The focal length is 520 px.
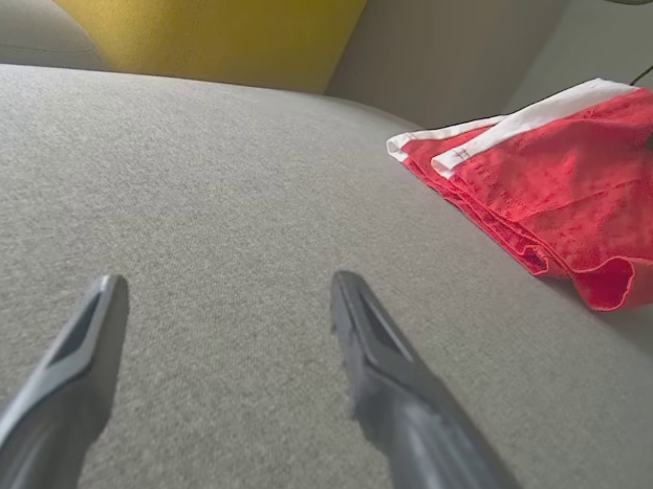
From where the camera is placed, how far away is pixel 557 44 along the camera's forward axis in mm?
832

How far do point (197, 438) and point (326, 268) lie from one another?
114 millimetres

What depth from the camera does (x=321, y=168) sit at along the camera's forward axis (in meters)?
0.344

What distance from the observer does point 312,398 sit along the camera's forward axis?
0.161m

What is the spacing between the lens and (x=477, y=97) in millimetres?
741

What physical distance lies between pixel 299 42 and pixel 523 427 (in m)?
0.512

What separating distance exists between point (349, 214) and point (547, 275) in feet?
0.457

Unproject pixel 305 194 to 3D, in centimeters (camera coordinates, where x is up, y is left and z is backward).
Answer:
(2.9, 1.3, -29.5)

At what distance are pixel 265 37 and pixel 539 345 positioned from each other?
440 millimetres

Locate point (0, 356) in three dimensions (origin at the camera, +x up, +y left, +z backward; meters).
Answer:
(-0.029, 0.080, -0.117)

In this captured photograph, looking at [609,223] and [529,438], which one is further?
[609,223]

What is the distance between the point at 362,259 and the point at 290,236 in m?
0.038

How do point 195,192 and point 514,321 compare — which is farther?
point 514,321

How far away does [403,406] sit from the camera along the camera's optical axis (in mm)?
77

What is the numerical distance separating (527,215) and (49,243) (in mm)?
300

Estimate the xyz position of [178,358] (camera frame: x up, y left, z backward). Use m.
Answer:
(-0.033, 0.043, -0.146)

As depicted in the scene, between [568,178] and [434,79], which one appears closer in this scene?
[568,178]

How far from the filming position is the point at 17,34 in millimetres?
426

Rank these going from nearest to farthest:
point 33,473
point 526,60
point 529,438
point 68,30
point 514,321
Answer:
point 33,473 < point 529,438 < point 514,321 < point 68,30 < point 526,60

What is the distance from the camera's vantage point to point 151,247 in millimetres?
180

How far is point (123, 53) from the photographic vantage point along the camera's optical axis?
1.661 feet

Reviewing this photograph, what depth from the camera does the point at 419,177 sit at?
421 millimetres

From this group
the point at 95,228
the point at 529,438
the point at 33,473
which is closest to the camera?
the point at 33,473
